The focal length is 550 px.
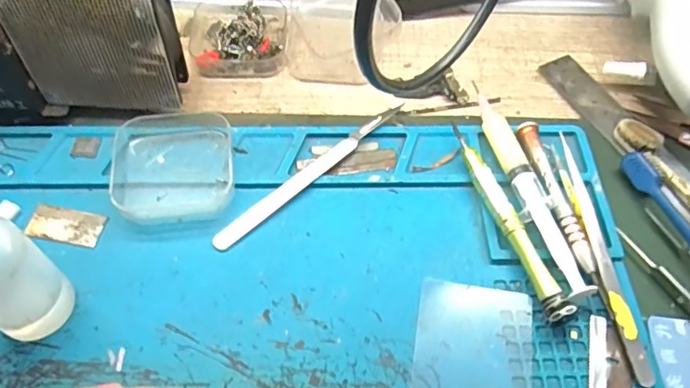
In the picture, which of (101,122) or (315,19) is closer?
(101,122)

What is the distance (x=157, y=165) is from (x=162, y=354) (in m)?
0.108

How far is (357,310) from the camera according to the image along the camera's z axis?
0.268 m

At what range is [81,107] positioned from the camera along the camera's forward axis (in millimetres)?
327

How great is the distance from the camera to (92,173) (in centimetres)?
30.9

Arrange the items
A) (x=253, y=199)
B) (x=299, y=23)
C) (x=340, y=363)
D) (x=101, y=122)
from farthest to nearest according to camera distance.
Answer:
(x=299, y=23) > (x=101, y=122) > (x=253, y=199) > (x=340, y=363)

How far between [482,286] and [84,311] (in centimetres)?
19.6

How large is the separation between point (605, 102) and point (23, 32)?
0.339 m

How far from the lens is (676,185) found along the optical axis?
0.307 meters

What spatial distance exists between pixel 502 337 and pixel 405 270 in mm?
56

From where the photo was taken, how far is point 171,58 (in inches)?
11.92

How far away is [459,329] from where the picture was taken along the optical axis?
0.263m

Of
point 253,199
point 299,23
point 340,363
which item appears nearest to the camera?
point 340,363

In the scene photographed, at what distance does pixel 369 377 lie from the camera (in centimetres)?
25.1

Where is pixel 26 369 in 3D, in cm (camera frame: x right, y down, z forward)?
(-14.5, 8.0, 25.0)

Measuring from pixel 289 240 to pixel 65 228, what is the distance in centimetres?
11.6

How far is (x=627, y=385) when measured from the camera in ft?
0.822

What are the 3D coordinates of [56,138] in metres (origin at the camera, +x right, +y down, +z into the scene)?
(-0.166, -0.032, 0.315)

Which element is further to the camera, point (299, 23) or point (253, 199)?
point (299, 23)

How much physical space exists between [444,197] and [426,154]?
28mm

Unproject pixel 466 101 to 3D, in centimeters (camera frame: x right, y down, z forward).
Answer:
(7.6, -5.9, 34.6)

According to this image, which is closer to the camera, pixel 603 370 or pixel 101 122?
pixel 603 370

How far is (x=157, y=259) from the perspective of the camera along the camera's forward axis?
0.281 metres
